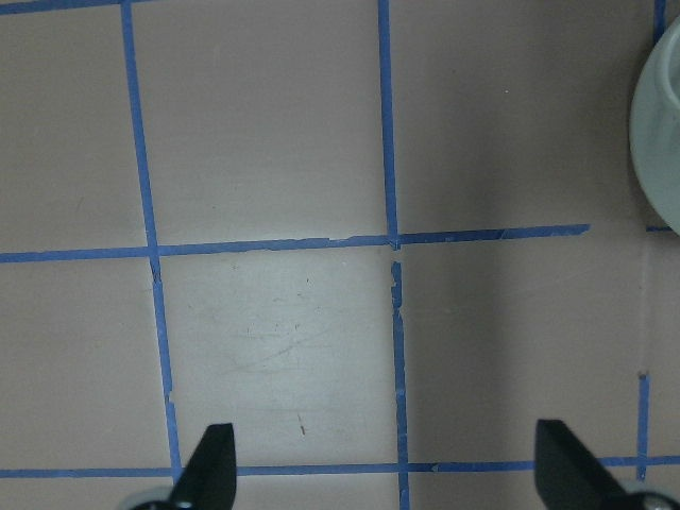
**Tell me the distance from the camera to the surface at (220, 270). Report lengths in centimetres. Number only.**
49.1

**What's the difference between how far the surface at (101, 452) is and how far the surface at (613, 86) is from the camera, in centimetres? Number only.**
8.3

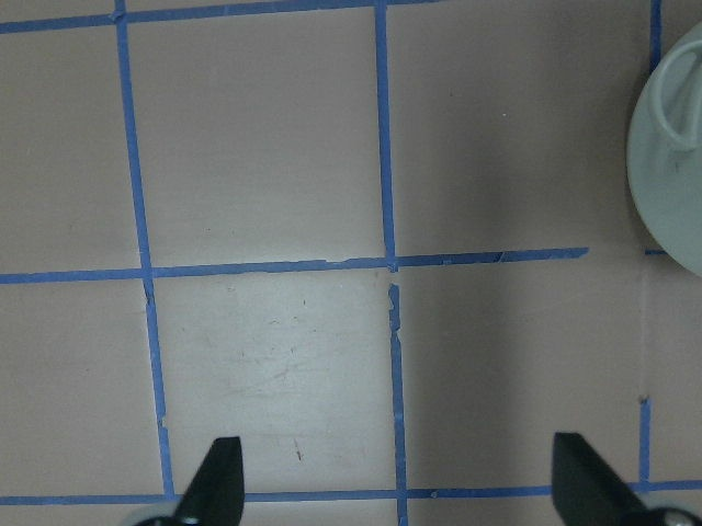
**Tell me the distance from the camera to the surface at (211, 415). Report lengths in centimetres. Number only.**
51.5

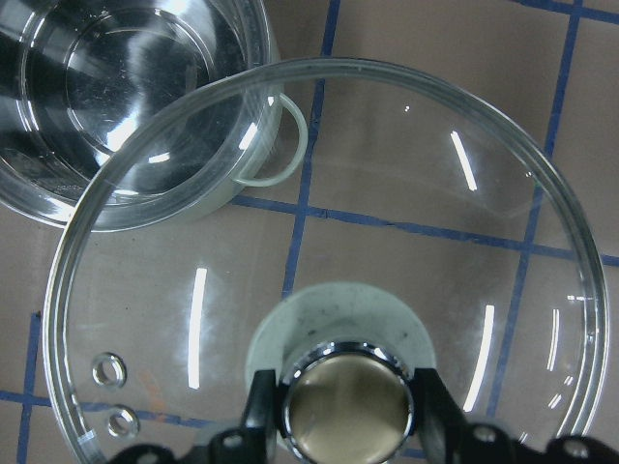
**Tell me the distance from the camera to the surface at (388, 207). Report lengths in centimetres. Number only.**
45.6

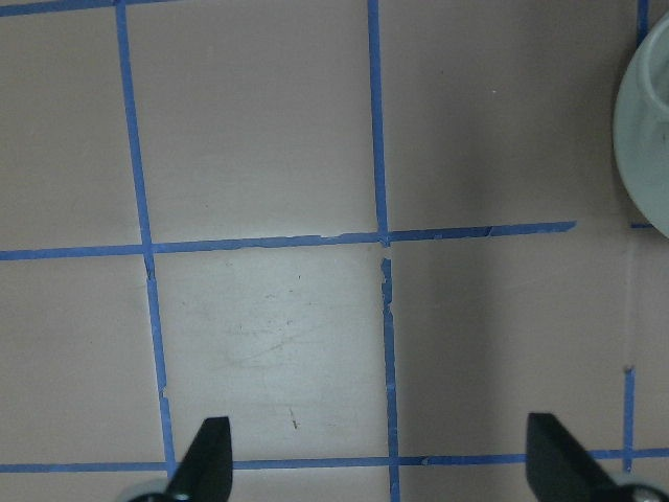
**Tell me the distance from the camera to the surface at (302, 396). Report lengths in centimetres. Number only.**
50.8

